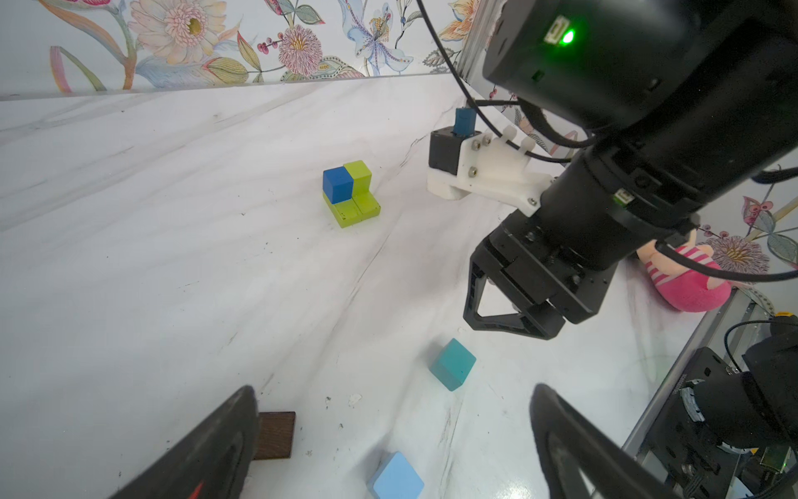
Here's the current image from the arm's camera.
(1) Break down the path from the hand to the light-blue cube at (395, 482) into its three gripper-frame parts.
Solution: 0.1 cm right, 15.6 cm down and 5.1 cm forward, gripper frame.
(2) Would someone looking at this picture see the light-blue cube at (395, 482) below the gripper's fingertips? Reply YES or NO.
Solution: YES.
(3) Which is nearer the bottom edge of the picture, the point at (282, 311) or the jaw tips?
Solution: The jaw tips are closer to the bottom edge than the point at (282, 311).
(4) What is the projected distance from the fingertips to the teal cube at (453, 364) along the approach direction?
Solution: Approx. 13.0 cm.
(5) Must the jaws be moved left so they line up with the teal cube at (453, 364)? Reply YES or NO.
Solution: NO
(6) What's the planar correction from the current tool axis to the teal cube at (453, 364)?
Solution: To center the teal cube at (453, 364) on the tool axis, the gripper moves 5.8 cm right and 13.2 cm down.
